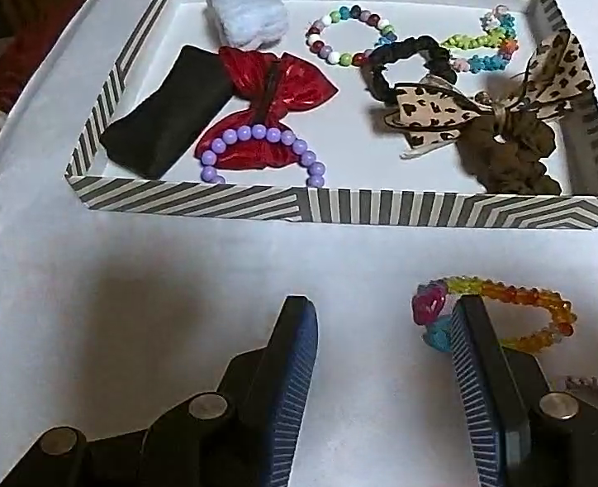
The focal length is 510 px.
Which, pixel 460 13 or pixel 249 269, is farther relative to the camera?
pixel 460 13

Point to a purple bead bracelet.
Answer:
(263, 150)

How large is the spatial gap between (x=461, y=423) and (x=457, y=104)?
19.4 centimetres

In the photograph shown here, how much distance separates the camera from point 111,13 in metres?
0.434

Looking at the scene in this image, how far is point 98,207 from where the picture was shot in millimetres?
315

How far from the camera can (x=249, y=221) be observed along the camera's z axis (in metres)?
0.303

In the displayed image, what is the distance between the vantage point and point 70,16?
39.44 inches

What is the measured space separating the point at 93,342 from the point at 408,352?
176 millimetres

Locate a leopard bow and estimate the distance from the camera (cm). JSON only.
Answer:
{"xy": [439, 112], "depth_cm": 29.7}

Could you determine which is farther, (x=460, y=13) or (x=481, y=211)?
(x=460, y=13)

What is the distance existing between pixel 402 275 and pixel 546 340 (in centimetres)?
8.7

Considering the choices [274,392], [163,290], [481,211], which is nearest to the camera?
[274,392]

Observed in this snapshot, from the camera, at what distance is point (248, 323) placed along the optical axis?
0.891 feet

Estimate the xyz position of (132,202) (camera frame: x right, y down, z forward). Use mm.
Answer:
(-103, -23, 302)

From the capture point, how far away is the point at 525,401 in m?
0.080

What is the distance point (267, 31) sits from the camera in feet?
1.142

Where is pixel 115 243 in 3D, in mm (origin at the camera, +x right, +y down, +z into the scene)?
(-116, 2, 305)

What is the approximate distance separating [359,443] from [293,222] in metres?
0.132

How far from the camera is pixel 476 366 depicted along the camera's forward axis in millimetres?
92
